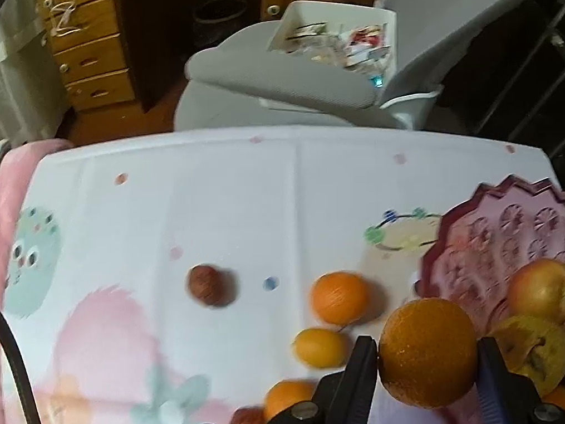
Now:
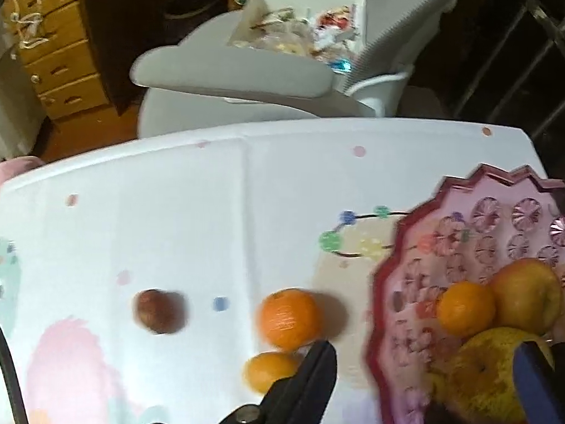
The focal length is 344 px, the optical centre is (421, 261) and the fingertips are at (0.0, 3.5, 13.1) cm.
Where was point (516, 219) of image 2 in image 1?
[537, 225]
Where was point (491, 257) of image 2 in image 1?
[514, 257]
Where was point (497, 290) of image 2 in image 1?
[519, 284]
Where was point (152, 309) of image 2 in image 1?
[204, 283]
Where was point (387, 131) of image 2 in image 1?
[425, 142]
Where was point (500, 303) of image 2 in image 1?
[520, 296]
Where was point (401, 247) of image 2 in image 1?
[444, 239]
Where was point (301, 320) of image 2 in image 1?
[351, 299]
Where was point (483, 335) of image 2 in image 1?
[508, 320]
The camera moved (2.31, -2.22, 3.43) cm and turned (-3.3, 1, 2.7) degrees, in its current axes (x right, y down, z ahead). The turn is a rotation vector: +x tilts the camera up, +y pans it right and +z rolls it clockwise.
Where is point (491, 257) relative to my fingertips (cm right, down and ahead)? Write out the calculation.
In image 1: (514, 257)
Lens distortion: small
With the camera's turn undone = (514, 257) rotated by (3.3, -1, -2.7) degrees = (507, 233)
Shift in y = 233 - 257 = -24 px
Pixels from centre = 233 - 261 = -28 px
Depth = (focal length × move down - pixels from centre × move ahead) / shift = (344 × (-2.22) - (-28) × 3.43) / (-24) = (-763.68 - (-96.04)) / (-24) = -667.64 / (-24) = 27.8 cm
Right of the camera = (x - centre x) × depth / focal length = (491 - 421) × 27.8 / 344 = 5.7 cm
Down from the camera = (y - centre y) × depth / focal length = (257 - 261) × 27.8 / 344 = -0.3 cm
From the fingertips = (right, down, depth) - fingertips = (5.7, -0.3, 27.8) - (0.0, 3.5, 13.1) = (5.7, -3.8, 14.7) cm
If I closed now, would that point be between the fingertips? no
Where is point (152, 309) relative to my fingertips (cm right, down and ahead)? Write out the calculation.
In image 1: (204, 283)
Lens distortion: too large to triangulate
Depth ≈ 17.6 cm
Right of the camera ≈ -17.9 cm
Down from the camera ≈ 3.2 cm
From the fingertips = (right, down, depth) - fingertips = (-17.9, 3.2, 17.6) - (0.0, 3.5, 13.1) = (-17.9, -0.3, 4.5) cm
If I closed now, would that point be between the fingertips? no
